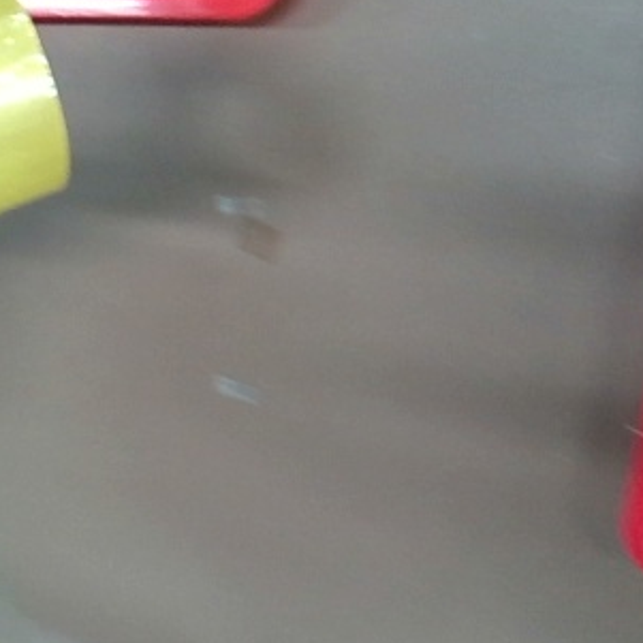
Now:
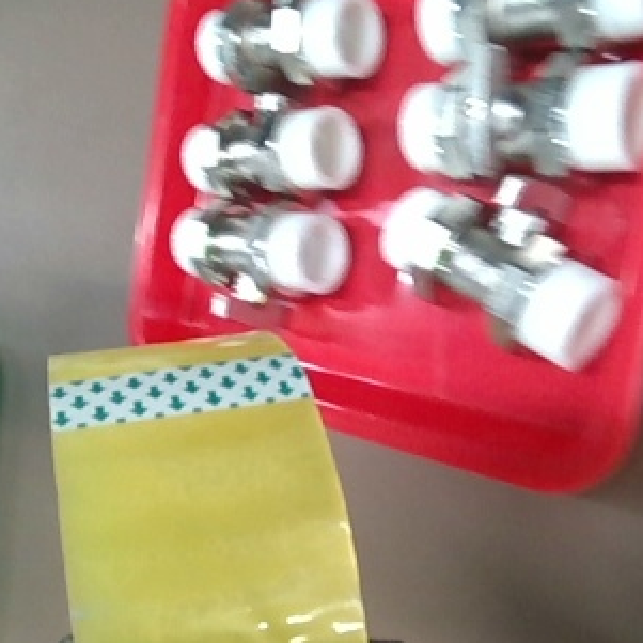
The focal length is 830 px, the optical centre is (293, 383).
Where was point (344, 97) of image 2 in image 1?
out of view
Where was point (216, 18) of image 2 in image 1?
out of view
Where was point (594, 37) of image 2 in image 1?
out of view
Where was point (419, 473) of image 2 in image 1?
[157, 42]
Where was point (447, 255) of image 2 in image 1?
out of view
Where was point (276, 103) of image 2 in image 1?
out of view
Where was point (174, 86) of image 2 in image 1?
out of view
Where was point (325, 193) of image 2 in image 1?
out of view
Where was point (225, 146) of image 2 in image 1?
out of view
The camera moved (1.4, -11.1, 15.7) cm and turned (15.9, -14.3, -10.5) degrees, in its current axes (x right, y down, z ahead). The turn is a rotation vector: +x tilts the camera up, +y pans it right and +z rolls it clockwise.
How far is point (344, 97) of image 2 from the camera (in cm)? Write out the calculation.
Match in image 1: out of view, so can't triangulate
Estimated depth ≈ 44.8 cm
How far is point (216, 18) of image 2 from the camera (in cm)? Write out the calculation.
Match in image 1: out of view, so can't triangulate
Estimated depth ≈ 45.7 cm
